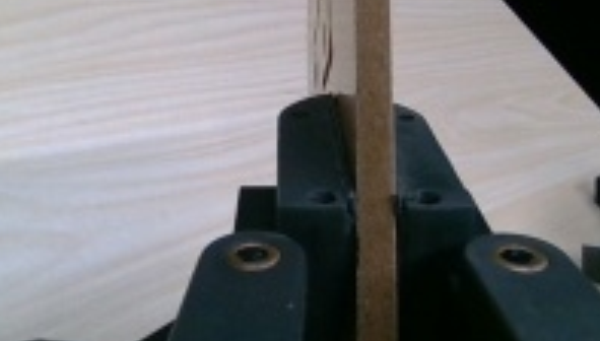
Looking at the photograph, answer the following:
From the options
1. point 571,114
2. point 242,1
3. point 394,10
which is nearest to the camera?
point 242,1

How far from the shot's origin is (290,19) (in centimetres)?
43.8

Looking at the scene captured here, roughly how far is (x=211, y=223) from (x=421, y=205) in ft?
0.75

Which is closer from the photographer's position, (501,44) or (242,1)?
(242,1)

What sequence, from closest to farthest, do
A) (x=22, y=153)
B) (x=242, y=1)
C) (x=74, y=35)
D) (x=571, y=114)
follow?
(x=22, y=153) < (x=74, y=35) < (x=242, y=1) < (x=571, y=114)

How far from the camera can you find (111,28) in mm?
344

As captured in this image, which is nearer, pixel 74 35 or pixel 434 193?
pixel 434 193

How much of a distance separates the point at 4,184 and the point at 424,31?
0.36 meters

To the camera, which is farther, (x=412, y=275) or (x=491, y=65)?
(x=491, y=65)

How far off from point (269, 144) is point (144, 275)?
4.39 inches

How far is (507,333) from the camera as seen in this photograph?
64 millimetres

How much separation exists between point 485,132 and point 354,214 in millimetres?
414

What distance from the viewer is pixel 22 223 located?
255 millimetres

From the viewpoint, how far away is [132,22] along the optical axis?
0.36 meters

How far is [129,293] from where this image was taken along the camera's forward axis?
0.856 ft

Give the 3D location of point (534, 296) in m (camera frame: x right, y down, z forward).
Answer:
(0.024, 0.013, 0.068)

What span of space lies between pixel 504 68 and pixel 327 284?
0.51m

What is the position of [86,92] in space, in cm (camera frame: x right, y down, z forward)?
(-10.1, -3.7, 31.0)

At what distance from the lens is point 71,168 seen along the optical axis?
28.0 cm

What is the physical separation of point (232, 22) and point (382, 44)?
33.2 cm

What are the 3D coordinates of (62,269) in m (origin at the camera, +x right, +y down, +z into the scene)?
(-0.090, 0.037, 0.253)

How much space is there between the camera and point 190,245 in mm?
290

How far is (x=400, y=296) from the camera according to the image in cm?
8.2
